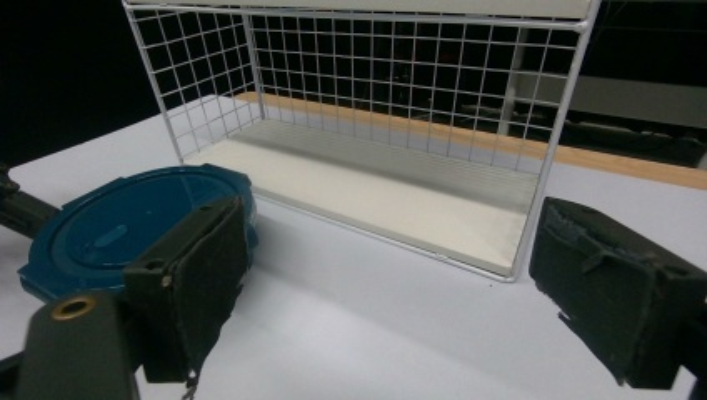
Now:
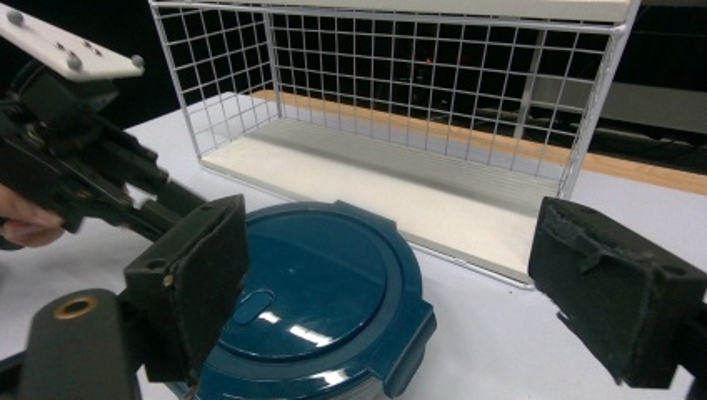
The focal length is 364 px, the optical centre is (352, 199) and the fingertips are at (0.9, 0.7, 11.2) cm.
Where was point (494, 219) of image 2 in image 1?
[475, 214]
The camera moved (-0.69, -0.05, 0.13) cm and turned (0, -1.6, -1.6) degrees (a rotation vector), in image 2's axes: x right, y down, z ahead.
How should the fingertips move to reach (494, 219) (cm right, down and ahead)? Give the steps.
In image 1: (475, 214)
Lens distortion: small
Without the rotation = (475, 214) rotated by (0, 1.6, 1.6) degrees = (486, 218)
Shift in x = 486 - 494 = -8 px, too small to triangulate
Estimated depth ≈ 33.7 cm
Right of the camera = (x - centre x) * depth / focal length = (494 - 352) * 33.7 / 364 = 13.1 cm
Down from the camera = (y - centre y) * depth / focal length = (219 - 199) * 33.7 / 364 = 1.9 cm
From the fingertips = (right, down, depth) - fingertips = (13.1, 1.9, 33.7) - (0.9, 0.7, 11.2) = (12.2, 1.2, 22.5) cm
Between the fingers? no
